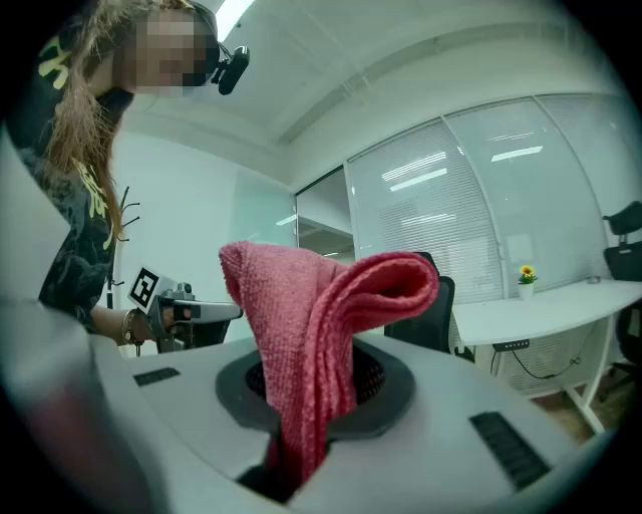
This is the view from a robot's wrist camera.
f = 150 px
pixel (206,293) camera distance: 1.11 metres
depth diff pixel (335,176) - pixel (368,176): 0.33 metres
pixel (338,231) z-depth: 1.65 metres
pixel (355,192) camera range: 1.46 metres
